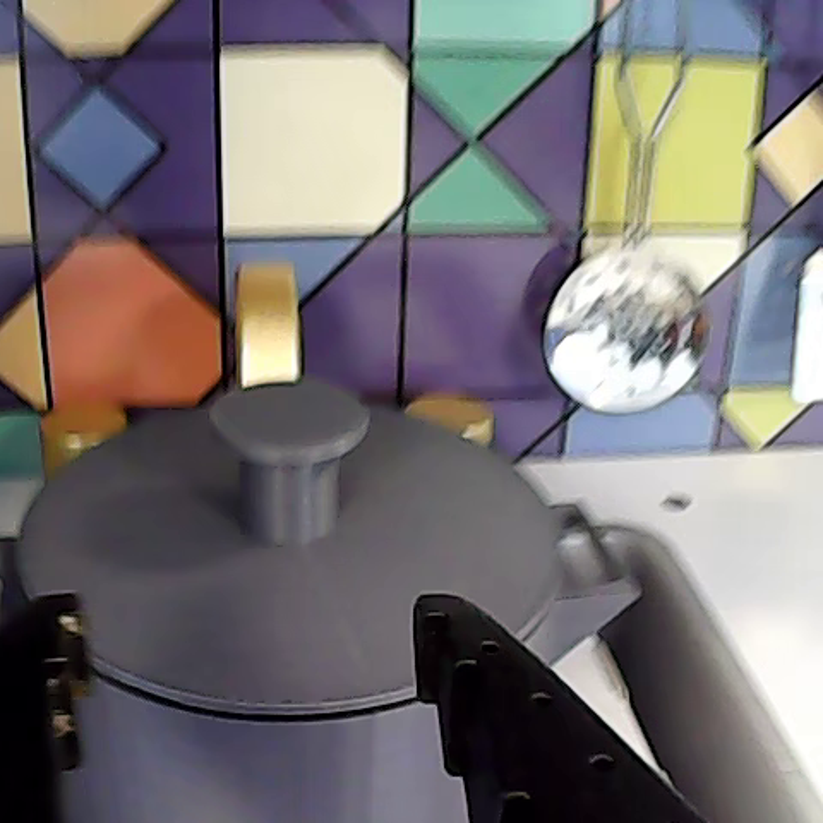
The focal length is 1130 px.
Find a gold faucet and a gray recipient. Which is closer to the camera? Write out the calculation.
Gold faucet: pixel (268, 324), depth ≈ 27.6 cm
Gray recipient: pixel (294, 755), depth ≈ 16.4 cm
Depths: 16.4 < 27.6
Closer: gray recipient
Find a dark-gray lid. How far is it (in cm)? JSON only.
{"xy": [156, 568], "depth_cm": 18.5}
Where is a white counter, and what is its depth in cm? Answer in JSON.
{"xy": [736, 551], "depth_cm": 33.3}
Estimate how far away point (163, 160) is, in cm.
32.3
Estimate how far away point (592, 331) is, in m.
0.338
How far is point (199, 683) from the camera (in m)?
0.161
